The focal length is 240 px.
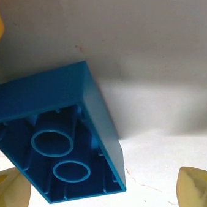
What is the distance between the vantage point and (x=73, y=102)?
62 millimetres

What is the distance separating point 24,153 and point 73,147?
0.02 meters

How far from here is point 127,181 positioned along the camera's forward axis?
13.0 cm

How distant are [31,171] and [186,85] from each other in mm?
63

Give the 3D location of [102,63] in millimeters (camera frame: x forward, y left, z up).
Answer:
(81, 0, 14)

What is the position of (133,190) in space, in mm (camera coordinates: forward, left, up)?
(136, -17, -49)

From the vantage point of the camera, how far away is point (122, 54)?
7.9cm

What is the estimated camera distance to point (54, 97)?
66 millimetres

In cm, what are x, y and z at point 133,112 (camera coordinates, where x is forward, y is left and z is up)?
(9.7, -1.2, -0.4)

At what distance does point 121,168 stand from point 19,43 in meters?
0.06

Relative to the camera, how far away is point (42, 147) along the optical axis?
7.7cm

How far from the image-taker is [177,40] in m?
0.08

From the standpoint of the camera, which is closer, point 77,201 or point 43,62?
point 43,62

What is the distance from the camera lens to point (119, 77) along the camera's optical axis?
0.09 meters

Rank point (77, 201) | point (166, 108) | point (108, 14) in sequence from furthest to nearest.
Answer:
point (77, 201)
point (166, 108)
point (108, 14)

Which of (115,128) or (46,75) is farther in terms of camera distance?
(115,128)

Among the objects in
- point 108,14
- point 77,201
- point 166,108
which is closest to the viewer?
point 108,14

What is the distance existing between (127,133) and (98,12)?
55 mm

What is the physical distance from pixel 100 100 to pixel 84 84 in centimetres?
1.8

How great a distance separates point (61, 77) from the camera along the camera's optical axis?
73mm

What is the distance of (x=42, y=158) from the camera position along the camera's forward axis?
0.09 meters

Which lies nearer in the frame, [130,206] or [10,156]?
[10,156]
